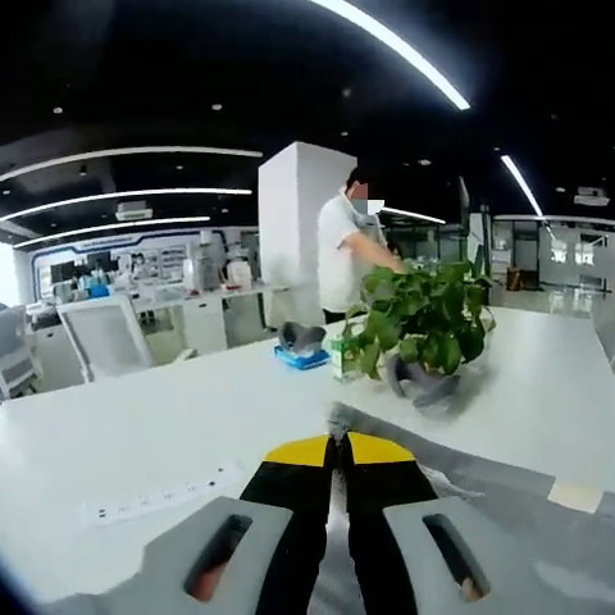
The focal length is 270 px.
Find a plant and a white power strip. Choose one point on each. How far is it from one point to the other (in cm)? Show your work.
Plant: pixel (424, 313), depth: about 57.0 cm
White power strip: pixel (156, 500), depth: about 24.9 cm
Gap in the image plane: about 52.1 cm
Depth gap = 57.0 - 24.9 = 32.1 cm
Straight-line distance = sqrt(gap in the image plane^2 + depth gap^2) = sqrt(52.1^2 + 32.1^2) = 61.2 cm
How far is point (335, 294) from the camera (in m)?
1.479
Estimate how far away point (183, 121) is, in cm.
216.3
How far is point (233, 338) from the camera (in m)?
3.571
